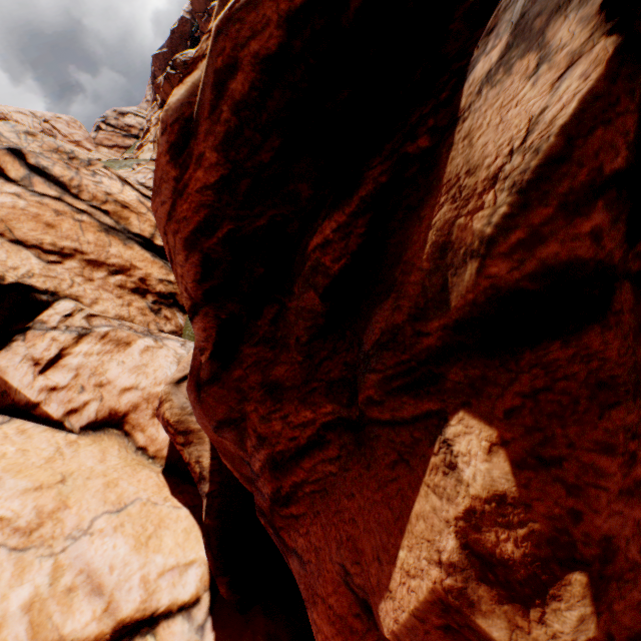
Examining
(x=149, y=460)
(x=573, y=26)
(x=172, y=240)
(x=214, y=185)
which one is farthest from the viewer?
(x=149, y=460)

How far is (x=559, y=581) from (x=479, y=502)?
506 mm

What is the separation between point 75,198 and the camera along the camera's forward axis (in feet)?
58.7

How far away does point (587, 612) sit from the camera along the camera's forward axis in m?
1.74

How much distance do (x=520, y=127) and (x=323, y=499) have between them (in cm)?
415

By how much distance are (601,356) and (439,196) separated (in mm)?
1551

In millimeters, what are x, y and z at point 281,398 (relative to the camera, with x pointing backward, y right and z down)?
(-4633, -557, 1122)

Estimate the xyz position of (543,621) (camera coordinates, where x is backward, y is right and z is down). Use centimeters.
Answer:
(-179, 124, 168)

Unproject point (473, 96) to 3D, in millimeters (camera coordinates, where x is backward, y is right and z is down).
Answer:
(-2428, 1157, -1696)

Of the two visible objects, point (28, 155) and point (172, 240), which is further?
point (28, 155)

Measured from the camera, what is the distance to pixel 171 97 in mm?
3951

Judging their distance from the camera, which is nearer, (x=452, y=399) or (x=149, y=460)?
(x=452, y=399)

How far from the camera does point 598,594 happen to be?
174 cm

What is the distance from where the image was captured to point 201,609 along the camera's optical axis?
23.9 feet

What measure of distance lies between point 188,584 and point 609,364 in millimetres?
9478

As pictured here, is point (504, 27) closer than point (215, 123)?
Yes

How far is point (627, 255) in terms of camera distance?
6.22 ft

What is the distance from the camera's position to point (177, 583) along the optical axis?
24.5 feet

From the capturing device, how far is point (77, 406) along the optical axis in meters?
11.7

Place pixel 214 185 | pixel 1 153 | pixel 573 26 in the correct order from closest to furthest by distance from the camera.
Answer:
1. pixel 573 26
2. pixel 214 185
3. pixel 1 153

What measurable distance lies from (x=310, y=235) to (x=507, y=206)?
2.23 meters

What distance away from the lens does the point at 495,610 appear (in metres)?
1.93

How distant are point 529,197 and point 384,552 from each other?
2918mm
